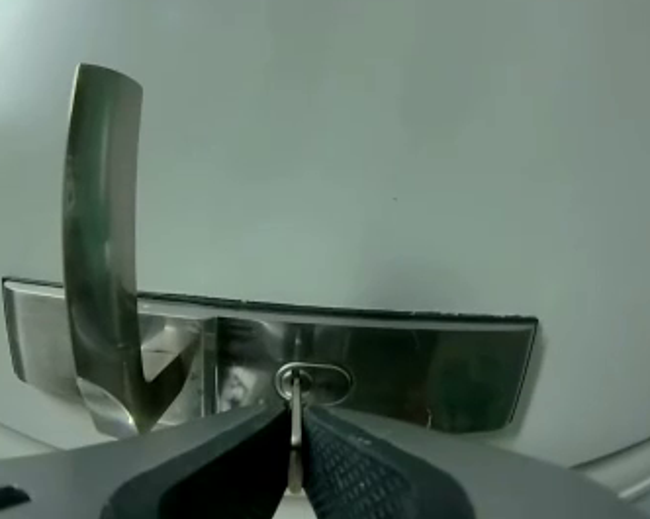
### Determine whether the spot at <447, 365> is located at a distance greater than 30 centimeters from the camera. Answer yes or no.
no

### Is the distance from the camera to the spot at <153, 106> greater than the distance to the spot at <525, 259>? Answer yes or no.
no

### Say whether the spot at <220, 353> is located less than 10 centimeters from the camera that shot this. Answer yes or no.
no

### Report the depth value at the spot at <185, 157>. Tell me briefly.
13.3 centimeters from the camera.

### From the camera, how far is the spot at <263, 161>? Answer in a sentence.
I'd estimate 13.6 centimeters.

